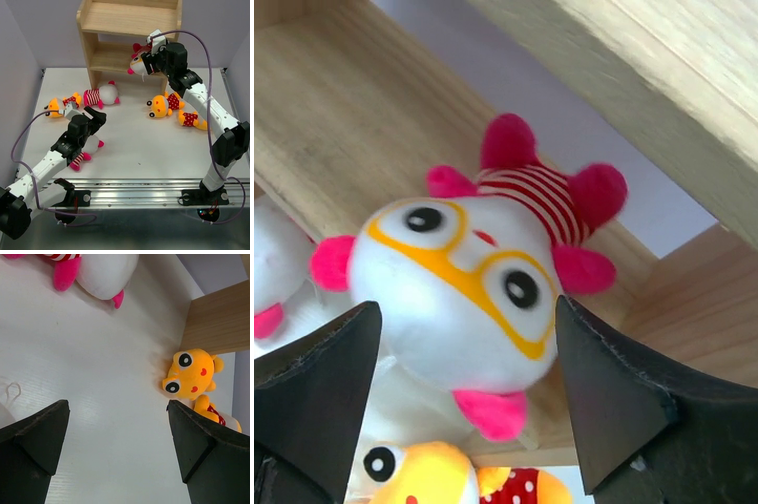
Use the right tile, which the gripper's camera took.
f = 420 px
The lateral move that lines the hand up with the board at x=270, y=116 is 14.7 cm to the left.
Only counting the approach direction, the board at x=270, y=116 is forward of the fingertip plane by 18.8 cm.
